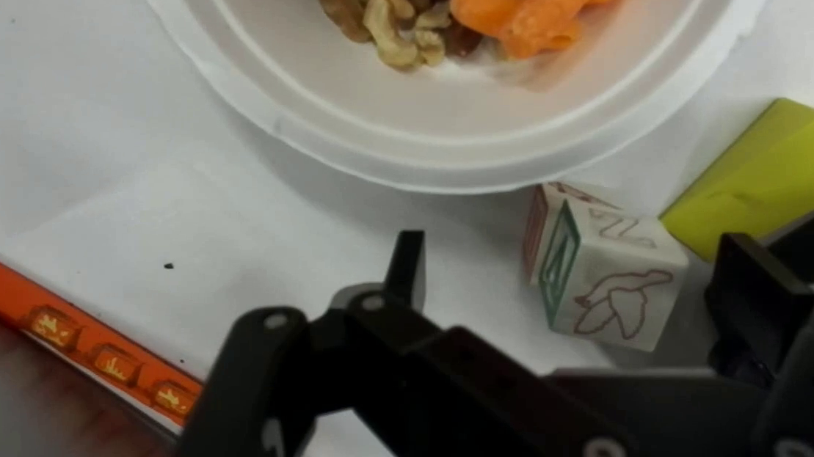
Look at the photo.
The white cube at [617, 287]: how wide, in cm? 4.6
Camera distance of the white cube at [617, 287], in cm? 14.2
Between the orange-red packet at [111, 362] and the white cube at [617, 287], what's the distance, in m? 0.203
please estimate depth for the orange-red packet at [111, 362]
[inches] 8.6
